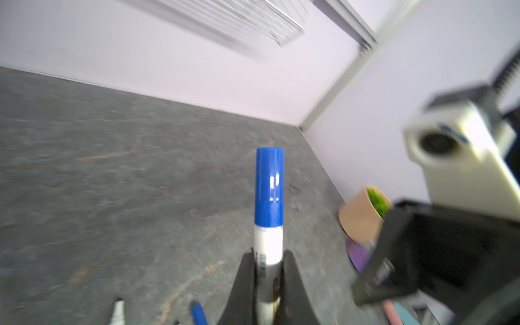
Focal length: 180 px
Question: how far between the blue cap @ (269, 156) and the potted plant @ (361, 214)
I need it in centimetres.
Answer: 51.5 centimetres

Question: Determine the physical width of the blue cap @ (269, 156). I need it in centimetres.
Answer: 1.2 centimetres

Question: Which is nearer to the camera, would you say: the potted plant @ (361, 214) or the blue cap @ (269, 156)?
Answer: The blue cap

